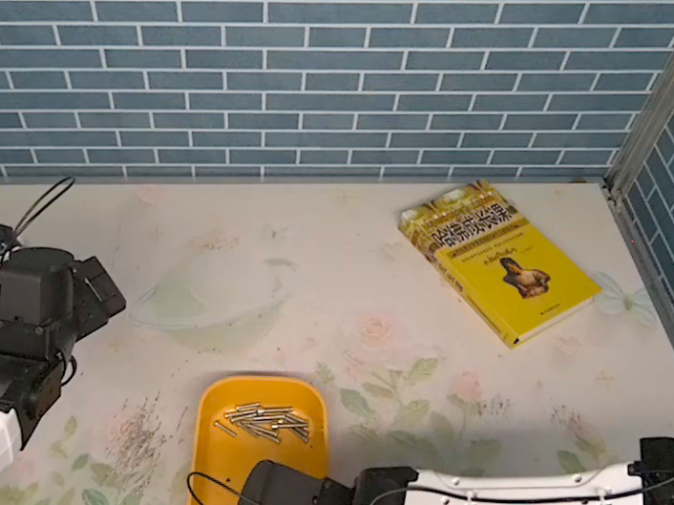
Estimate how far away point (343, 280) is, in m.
1.100
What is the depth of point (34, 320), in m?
0.610
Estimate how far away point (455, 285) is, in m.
1.080
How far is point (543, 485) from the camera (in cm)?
51.0
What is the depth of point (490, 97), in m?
1.136
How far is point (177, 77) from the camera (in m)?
1.106
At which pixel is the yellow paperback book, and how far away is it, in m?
(524, 286), 1.054 m
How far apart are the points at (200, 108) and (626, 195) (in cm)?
78.4
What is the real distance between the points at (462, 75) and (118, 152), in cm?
58.8
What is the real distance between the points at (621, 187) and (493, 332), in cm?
44.0
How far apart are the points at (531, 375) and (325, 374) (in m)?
0.295
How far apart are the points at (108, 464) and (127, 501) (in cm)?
5.6
